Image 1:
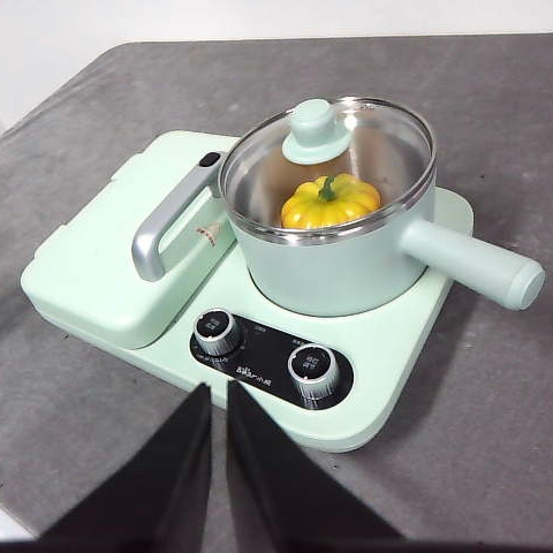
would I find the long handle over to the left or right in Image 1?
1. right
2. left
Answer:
1
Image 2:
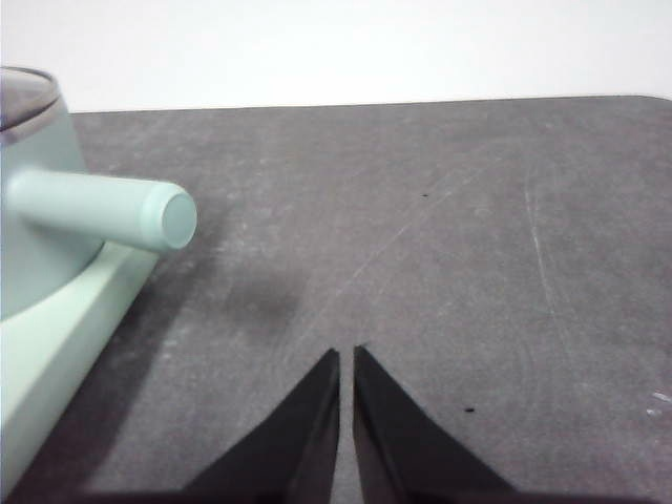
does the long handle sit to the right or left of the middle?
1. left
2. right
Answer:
1
